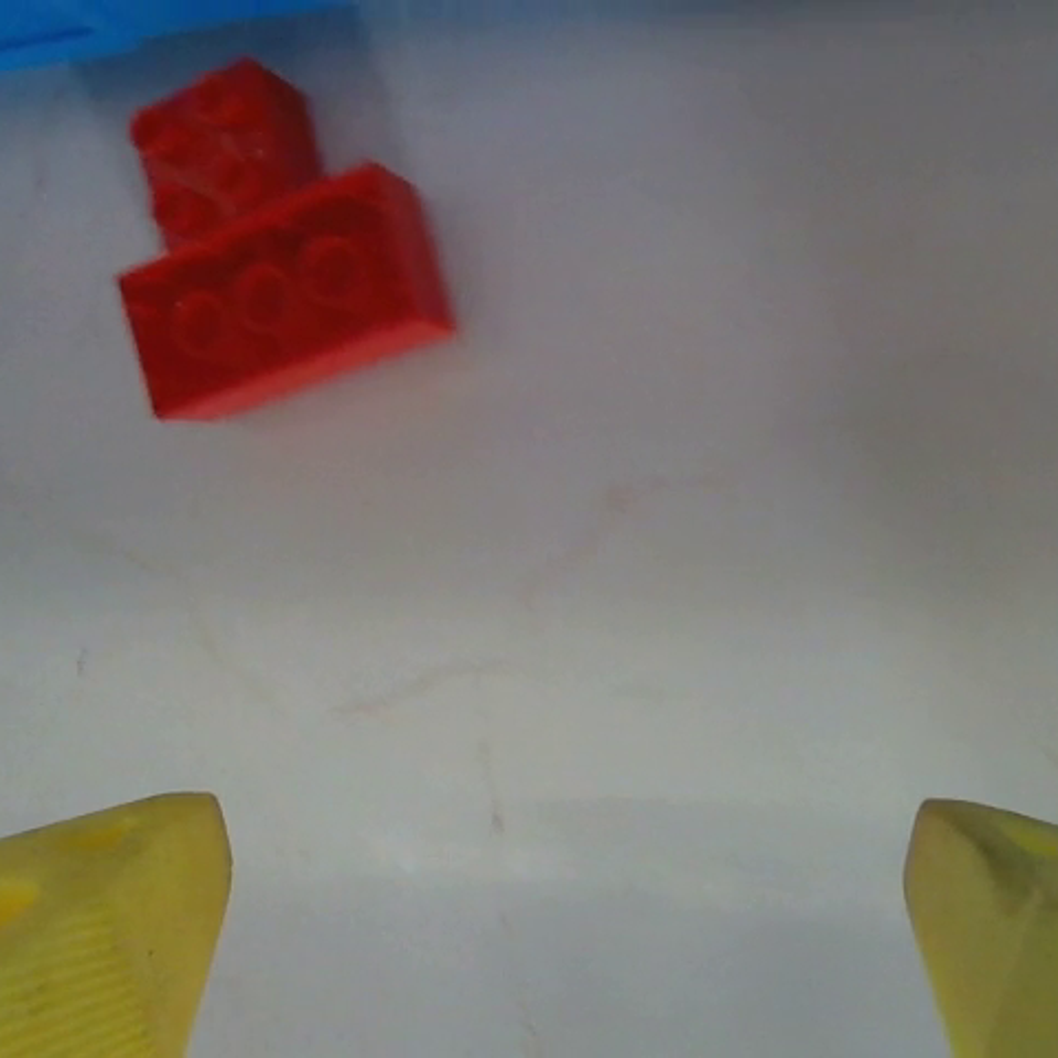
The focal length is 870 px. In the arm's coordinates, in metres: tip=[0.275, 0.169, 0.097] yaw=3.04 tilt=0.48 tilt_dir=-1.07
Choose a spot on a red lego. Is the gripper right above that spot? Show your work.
Red lego: pixel (320, 285)
Where the gripper would land: (687, 666)
Gap right in the image ≈ -0.068 m
Gap up in the image ≈ 0.075 m
Image right, in the arm's axes = (cos(yaw), sin(yaw)) = (cos(3.04), sin(3.04)) = (-0.995, 0.101)
Image up, in the arm's axes = (-sin(yaw), cos(yaw)) = (-0.101, -0.995)
Move = gap right · image right + gap up · image up = -0.068 · (-0.995, 0.101) + 0.075 · (-0.101, -0.995) = (0.060, -0.081) m
New position = tip + move = (0.275, 0.169) + (0.060, -0.081) = (0.335, 0.088) m
Length of the move = √(0.060² + (-0.081)²) = 0.101 m
Lined up (within 0.02 m)? 0.101 ≥ 0.02, so no
